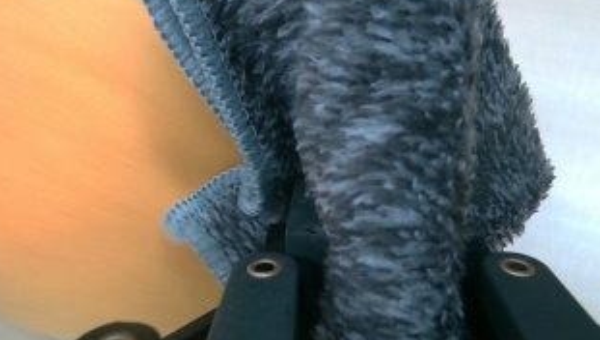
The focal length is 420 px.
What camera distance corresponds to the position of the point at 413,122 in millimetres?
68

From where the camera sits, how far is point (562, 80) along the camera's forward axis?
18.8 cm

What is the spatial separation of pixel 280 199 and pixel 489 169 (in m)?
0.050

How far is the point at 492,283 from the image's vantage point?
0.067m

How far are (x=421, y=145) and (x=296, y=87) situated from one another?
0.026 meters

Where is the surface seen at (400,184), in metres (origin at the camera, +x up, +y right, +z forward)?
(-0.002, 0.017, 0.069)

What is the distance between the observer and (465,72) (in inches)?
2.71

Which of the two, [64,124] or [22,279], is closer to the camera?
[22,279]

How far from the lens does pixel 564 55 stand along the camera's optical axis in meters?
0.193

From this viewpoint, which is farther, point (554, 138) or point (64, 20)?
point (64, 20)

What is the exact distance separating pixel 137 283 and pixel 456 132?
159mm

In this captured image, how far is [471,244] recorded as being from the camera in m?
0.079

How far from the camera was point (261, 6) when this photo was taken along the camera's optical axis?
81mm

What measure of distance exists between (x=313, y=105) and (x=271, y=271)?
0.030 metres

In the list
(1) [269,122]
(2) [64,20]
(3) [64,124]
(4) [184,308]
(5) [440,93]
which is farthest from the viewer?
(2) [64,20]

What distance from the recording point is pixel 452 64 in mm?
67

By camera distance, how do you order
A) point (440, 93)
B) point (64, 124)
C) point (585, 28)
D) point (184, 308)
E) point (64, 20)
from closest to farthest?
1. point (440, 93)
2. point (184, 308)
3. point (585, 28)
4. point (64, 124)
5. point (64, 20)

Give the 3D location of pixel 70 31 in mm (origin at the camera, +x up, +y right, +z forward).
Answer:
(85, -141, 268)

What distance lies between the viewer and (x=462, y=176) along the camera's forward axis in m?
0.071

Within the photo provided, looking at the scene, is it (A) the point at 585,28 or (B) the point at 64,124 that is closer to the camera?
(A) the point at 585,28

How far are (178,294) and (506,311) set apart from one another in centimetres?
14.6

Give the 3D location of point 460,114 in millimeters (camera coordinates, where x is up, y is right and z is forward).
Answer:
(9, 27, 69)
